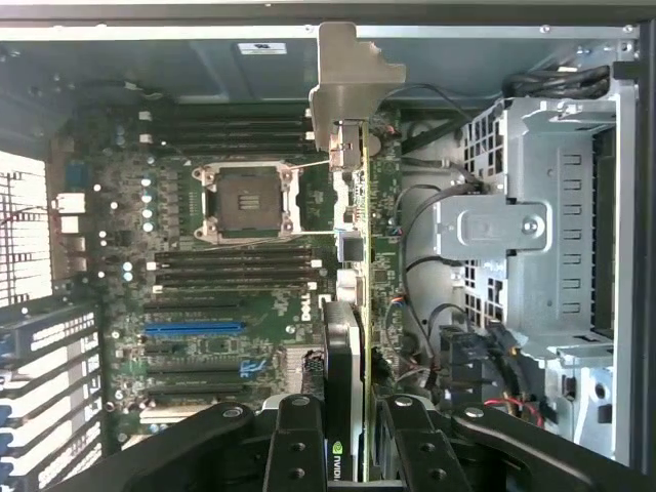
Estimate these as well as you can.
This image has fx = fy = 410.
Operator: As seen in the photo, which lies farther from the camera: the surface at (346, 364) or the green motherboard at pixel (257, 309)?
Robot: the green motherboard at pixel (257, 309)
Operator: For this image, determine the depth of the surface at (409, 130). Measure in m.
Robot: 0.392m
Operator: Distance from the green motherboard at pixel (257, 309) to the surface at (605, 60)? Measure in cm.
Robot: 33.1cm
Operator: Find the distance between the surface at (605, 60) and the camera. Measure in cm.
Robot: 26.6cm
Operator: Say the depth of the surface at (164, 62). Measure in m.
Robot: 0.284m
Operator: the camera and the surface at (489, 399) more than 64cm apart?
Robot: nope
